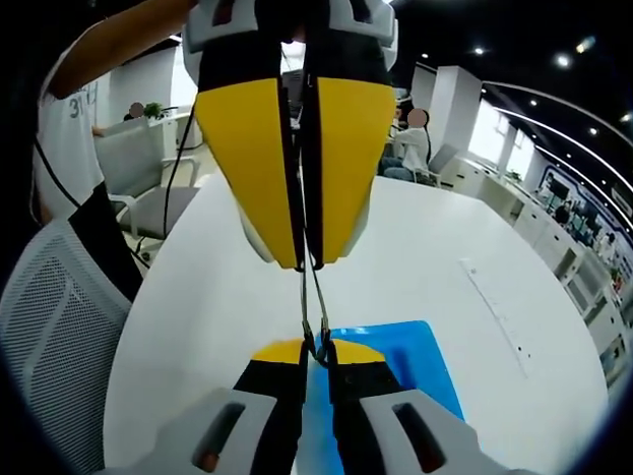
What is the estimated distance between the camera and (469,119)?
2.972 meters

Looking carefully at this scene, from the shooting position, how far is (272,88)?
0.129ft

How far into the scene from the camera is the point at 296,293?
0.274 m

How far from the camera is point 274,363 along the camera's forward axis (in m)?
0.077

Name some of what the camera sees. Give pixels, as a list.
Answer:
- tweezers [310,300]

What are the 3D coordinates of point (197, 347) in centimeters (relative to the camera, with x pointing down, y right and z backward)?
(11.8, -13.0, -18.6)

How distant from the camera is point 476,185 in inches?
93.19

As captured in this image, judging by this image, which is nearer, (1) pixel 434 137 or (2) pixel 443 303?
(2) pixel 443 303

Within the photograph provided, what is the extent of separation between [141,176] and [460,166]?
426.4 cm

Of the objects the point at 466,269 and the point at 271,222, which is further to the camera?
the point at 466,269

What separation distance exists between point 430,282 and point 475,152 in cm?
488.2

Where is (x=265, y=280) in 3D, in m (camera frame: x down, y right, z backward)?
(0.058, -0.070, -0.285)

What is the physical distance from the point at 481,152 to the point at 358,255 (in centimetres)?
505.5

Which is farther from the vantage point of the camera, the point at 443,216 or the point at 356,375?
the point at 443,216

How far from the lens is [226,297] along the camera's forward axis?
249 millimetres

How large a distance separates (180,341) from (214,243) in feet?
0.583

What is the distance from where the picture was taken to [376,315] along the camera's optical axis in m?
0.260

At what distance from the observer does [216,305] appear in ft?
0.776
